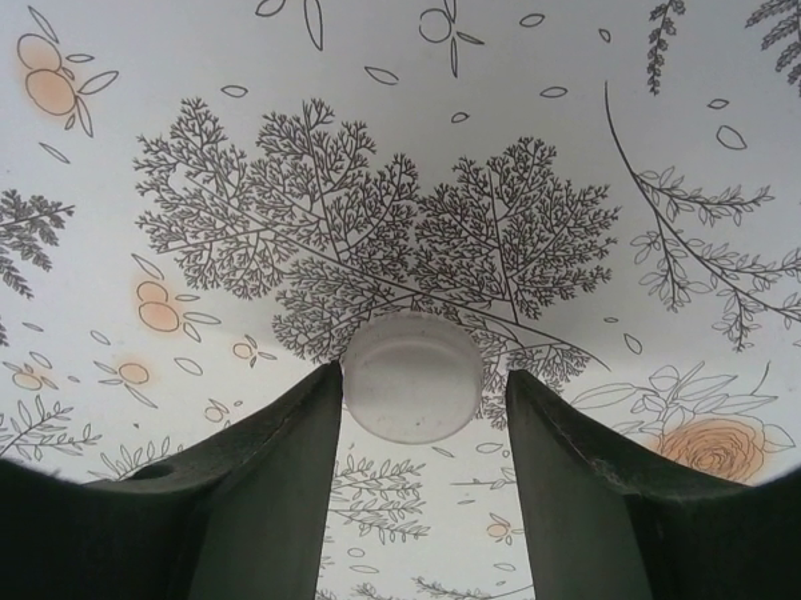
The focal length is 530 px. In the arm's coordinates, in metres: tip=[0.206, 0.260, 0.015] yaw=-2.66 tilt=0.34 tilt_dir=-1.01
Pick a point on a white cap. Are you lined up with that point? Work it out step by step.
White cap: pixel (410, 378)
Going straight down, the gripper lands at: (423, 377)
Error right in the image ~ -0.003 m
Error up in the image ~ 0.007 m
Image right, in the arm's axes = (cos(yaw), sin(yaw)) = (cos(-2.66), sin(-2.66)) = (-0.886, -0.463)
Image up, in the arm's axes = (-sin(yaw), cos(yaw)) = (0.463, -0.886)
Move = error right * image right + error up * image up = -0.003 * (-0.886, -0.463) + 0.007 * (0.463, -0.886) = (0.006, -0.005) m
New position = tip + move = (0.206, 0.260) + (0.006, -0.005) = (0.212, 0.255) m
Distance to move = sqrt(0.006**2 + (-0.005)**2) = 0.008 m
Lined up (within 0.02 m)? 0.008 < 0.02, so yes
